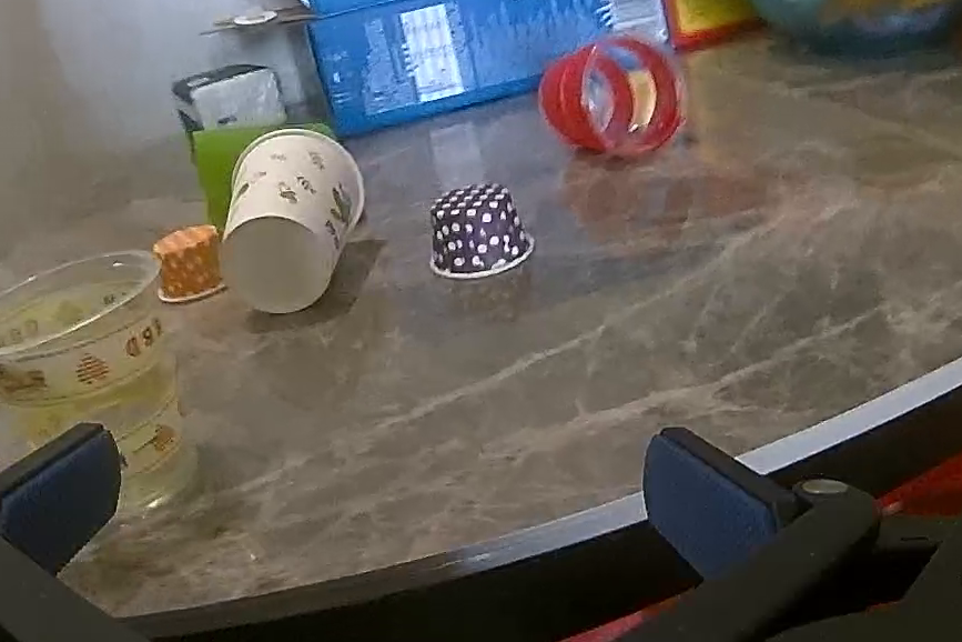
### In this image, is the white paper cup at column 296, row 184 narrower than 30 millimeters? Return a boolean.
False

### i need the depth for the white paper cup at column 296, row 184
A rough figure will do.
39 centimeters.

